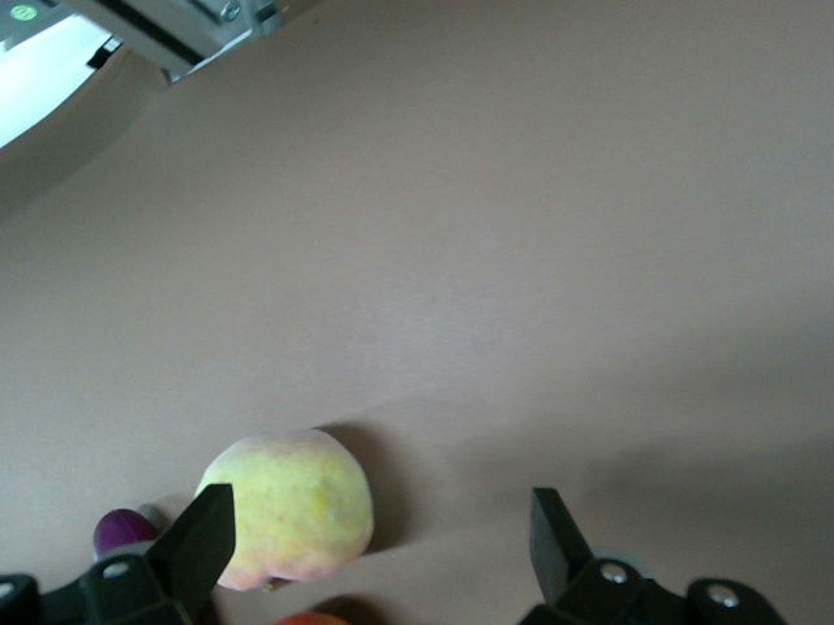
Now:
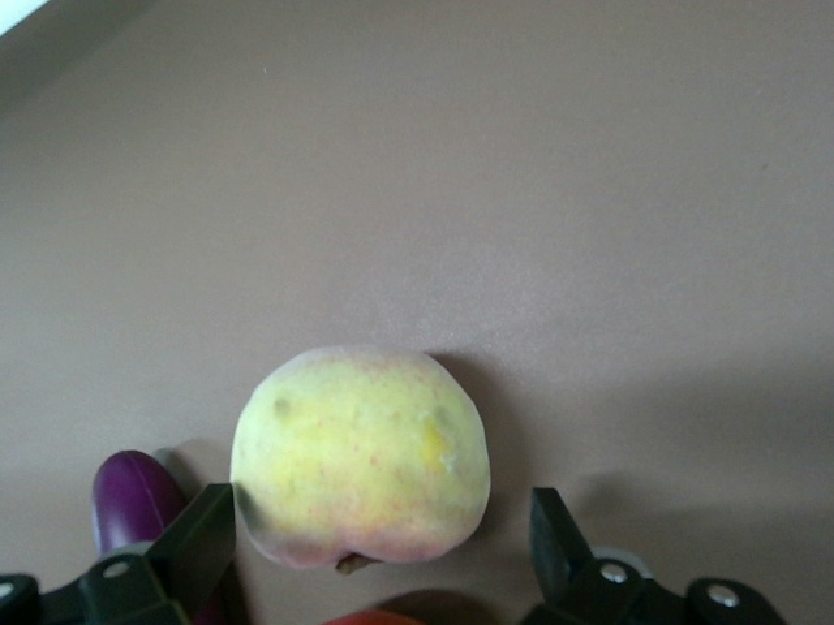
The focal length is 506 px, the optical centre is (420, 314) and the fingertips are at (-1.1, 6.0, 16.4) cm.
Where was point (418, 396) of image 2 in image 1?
[310, 472]
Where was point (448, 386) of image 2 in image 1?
[334, 459]
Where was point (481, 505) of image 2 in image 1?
[363, 537]
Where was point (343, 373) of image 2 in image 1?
[260, 460]
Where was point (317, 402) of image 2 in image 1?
[243, 483]
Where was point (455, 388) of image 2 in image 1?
[341, 458]
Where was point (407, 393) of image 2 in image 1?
[302, 471]
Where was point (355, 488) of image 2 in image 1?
[269, 537]
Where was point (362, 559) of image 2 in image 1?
[282, 580]
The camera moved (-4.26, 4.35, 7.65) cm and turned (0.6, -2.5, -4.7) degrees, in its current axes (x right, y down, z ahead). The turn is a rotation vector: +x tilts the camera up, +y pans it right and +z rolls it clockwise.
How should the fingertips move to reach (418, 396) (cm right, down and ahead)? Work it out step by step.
In image 1: (310, 472)
Lens distortion: small
Corrected for the turn = (310, 472) rotated by (-0.6, 2.5, 4.7) degrees = (320, 468)
Shift in x = 320 - 418 = -98 px
Pixels from centre = 320 - 420 = -100 px
Depth = (focal length × move right - pixels from centre × move ahead) / shift = (506 × (-4.26) - (-100) × 7.65) / (-98) = (-2155.56 - (-765)) / (-98) = -1390.56 / (-98) = 14.2 cm
Right of the camera = (x - centre x) × depth / focal length = (418 - 420) × 14.2 / 506 = -0.1 cm
Down from the camera = (y - centre y) × depth / focal length = (396 - 314) × 14.2 / 506 = 2.3 cm
Offset = (right, down, depth) - fingertips = (-0.1, 2.3, 14.2) - (-1.1, 6.0, 16.4) = (1.0, -3.7, -2.2) cm
If I closed now, would that point be between the fingertips? no
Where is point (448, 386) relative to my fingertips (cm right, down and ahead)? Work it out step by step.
In image 1: (334, 459)
Lens distortion: small
Corrected for the turn = (334, 459) rotated by (-0.6, 2.5, 4.7) degrees = (345, 457)
Shift in x = 345 - 448 = -103 px
Pixels from centre = 345 - 420 = -75 px
Depth = (focal length × move right - pixels from centre × move ahead) / shift = (506 × (-4.26) - (-75) × 7.65) / (-103) = (-2155.56 - (-573.75)) / (-103) = -1581.81 / (-103) = 15.4 cm
Right of the camera = (x - centre x) × depth / focal length = (448 - 420) × 15.4 / 506 = 0.9 cm
Down from the camera = (y - centre y) × depth / focal length = (386 - 314) × 15.4 / 506 = 2.2 cm
Offset = (right, down, depth) - fingertips = (0.9, 2.2, 15.4) - (-1.1, 6.0, 16.4) = (2.0, -3.8, -1.0) cm
If I closed now, would that point be between the fingertips? no
